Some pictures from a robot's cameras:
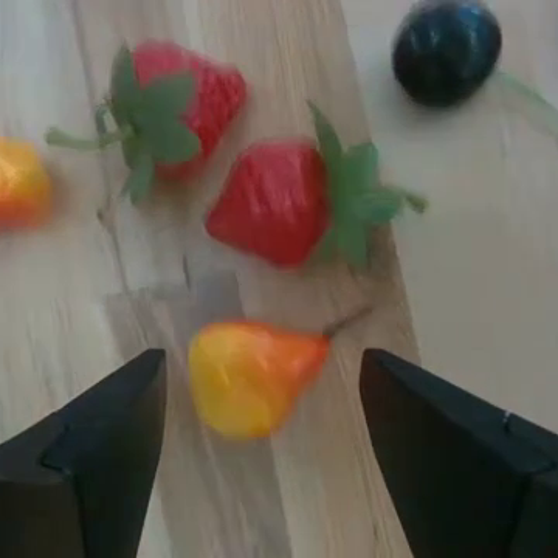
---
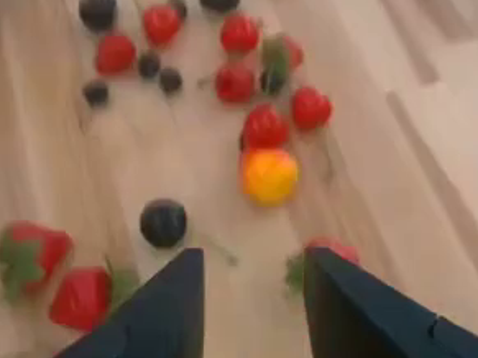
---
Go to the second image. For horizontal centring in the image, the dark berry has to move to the right.
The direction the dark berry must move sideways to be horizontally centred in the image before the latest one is left.
